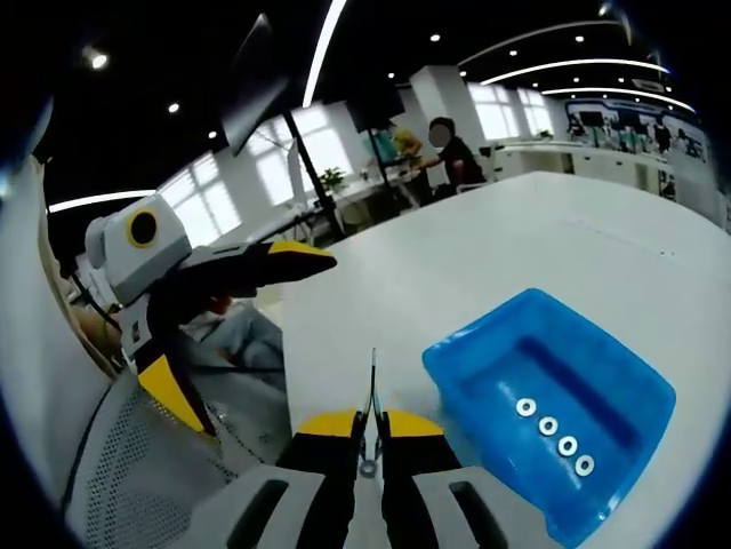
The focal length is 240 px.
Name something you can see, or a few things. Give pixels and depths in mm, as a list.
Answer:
- tray [549, 426]: 118 mm

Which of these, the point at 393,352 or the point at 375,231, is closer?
the point at 393,352

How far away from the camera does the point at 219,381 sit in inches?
7.61

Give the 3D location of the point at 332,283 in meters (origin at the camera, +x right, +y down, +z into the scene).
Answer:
(-0.069, -0.022, 0.463)

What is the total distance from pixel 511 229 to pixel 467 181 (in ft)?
5.199

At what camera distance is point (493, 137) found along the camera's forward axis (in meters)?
3.709

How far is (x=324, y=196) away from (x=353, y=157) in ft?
11.787

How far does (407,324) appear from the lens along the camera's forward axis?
0.285 m

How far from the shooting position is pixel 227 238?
3666mm

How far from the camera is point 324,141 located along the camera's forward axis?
3.550 m

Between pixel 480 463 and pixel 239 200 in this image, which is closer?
pixel 480 463

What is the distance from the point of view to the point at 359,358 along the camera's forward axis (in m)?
0.263

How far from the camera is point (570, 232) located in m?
0.316

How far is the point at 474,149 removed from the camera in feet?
10.653

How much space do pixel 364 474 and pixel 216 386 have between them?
0.514 ft

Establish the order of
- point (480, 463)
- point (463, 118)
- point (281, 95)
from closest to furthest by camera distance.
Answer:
point (480, 463) < point (281, 95) < point (463, 118)

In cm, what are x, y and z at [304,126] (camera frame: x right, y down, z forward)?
(-112.1, -292.0, 334.4)

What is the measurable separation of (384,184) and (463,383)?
182.3 centimetres
